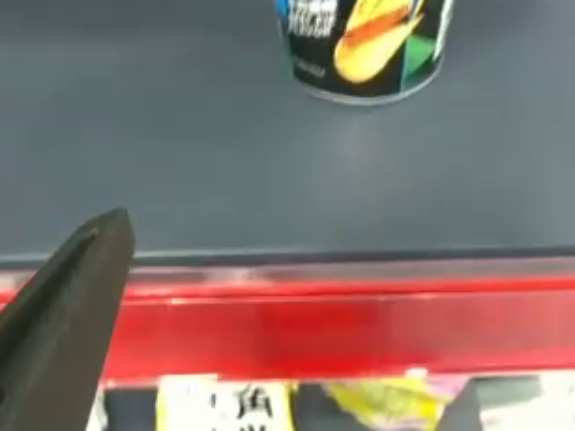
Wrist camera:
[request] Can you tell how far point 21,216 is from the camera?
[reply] 0.223 metres
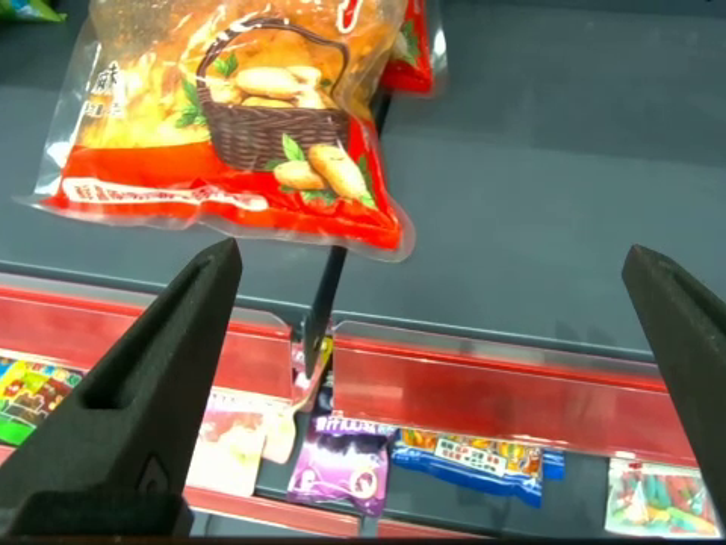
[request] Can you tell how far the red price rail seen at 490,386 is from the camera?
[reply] 0.198 metres
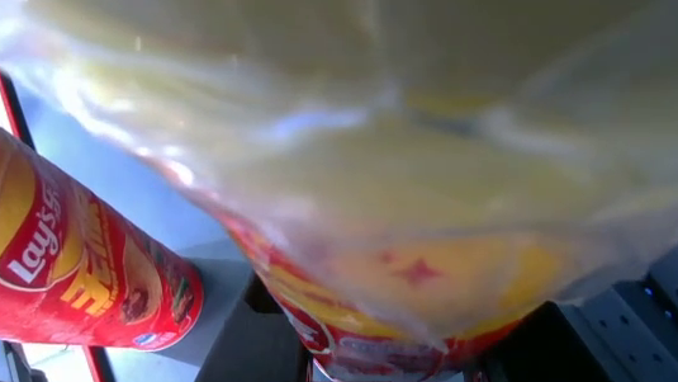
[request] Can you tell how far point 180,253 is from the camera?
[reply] 0.303 metres
